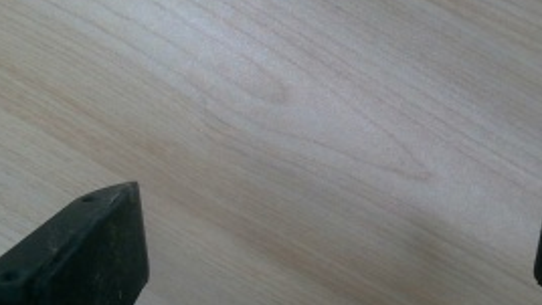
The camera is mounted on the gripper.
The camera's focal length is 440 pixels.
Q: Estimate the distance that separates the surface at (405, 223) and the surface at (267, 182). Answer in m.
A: approx. 0.042m
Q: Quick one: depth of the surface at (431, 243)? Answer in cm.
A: approx. 12.4cm
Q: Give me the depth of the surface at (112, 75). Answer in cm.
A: approx. 13.8cm
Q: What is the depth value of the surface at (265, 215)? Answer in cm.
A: approx. 12.9cm
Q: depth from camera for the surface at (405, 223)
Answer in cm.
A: approx. 12.6cm
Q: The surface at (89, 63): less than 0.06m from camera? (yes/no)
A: no
